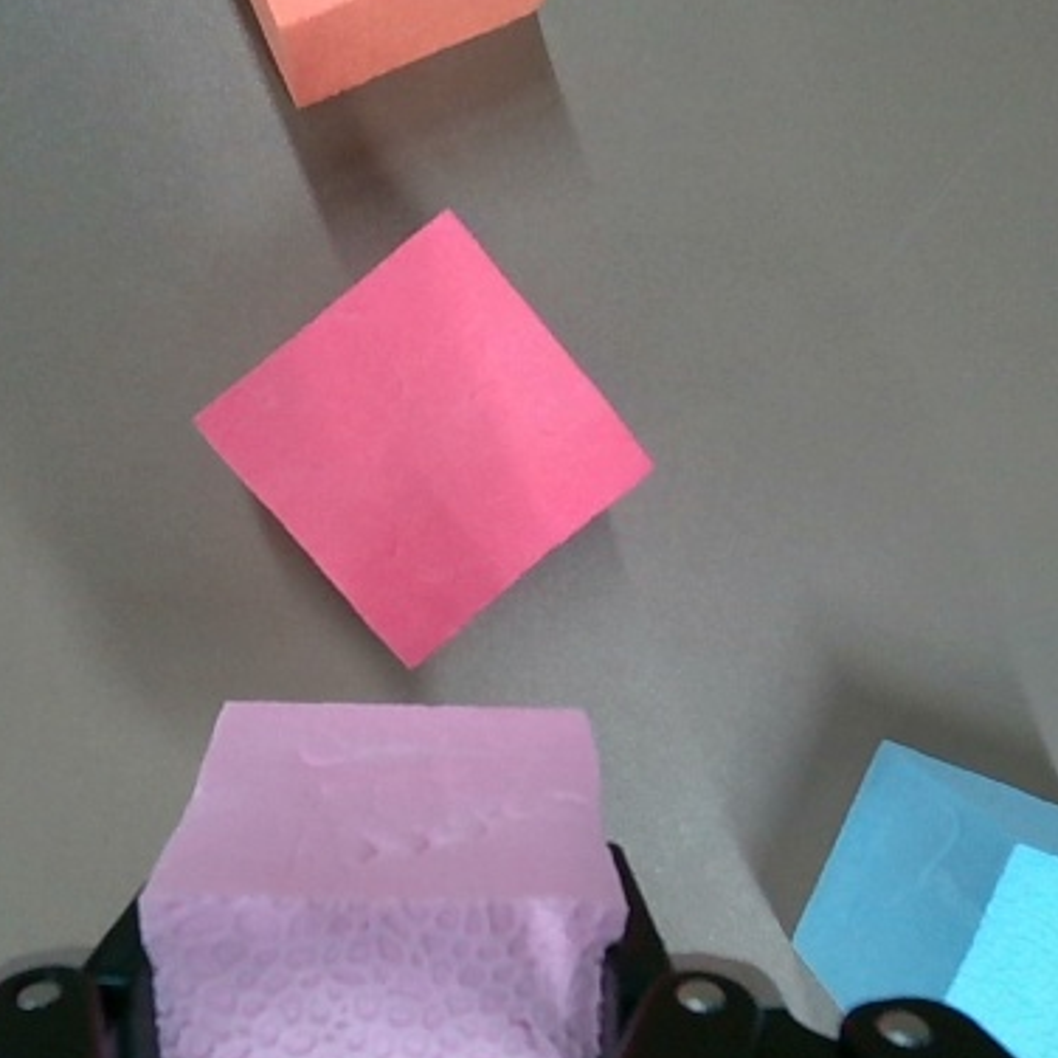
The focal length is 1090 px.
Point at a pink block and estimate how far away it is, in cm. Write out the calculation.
Pixel: (420, 434)
Opposite edges: (321, 316), (530, 567)
Size in pixels = √((530 − 321)² + (567 − 316)²) = 327 px
Actual size ≈ 5.9 cm
Distance = focal length × actual size / size in pixels = 1090 × 5.9 / 327 = 19.7 cm
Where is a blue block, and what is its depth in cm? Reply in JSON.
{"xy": [972, 893], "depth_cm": 22.6}
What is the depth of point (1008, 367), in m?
0.27
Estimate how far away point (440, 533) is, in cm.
19.9
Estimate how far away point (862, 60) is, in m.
0.25
